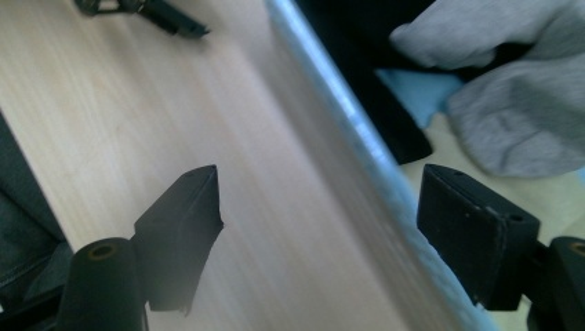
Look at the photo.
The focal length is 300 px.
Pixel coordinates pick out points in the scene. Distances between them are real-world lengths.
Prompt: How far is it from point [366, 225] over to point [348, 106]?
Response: 103 mm

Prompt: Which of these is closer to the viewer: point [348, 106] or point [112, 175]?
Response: point [348, 106]

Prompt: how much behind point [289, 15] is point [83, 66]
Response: 90 mm

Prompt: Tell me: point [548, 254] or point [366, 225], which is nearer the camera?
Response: point [548, 254]

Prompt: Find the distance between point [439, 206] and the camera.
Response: 87 mm

